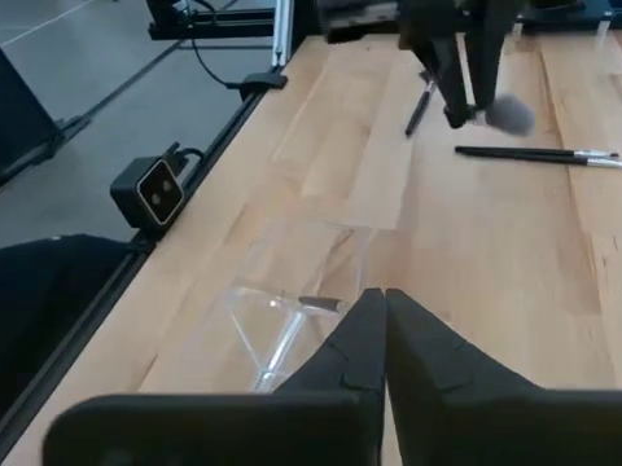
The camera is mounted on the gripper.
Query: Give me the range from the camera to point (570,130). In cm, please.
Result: 38.7 cm
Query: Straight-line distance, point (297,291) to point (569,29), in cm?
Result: 52.9 cm
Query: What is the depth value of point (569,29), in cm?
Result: 53.5 cm
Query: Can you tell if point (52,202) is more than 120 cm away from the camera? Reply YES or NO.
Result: YES
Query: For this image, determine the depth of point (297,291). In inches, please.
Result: 12.0 in
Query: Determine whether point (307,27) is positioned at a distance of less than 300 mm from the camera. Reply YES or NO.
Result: NO
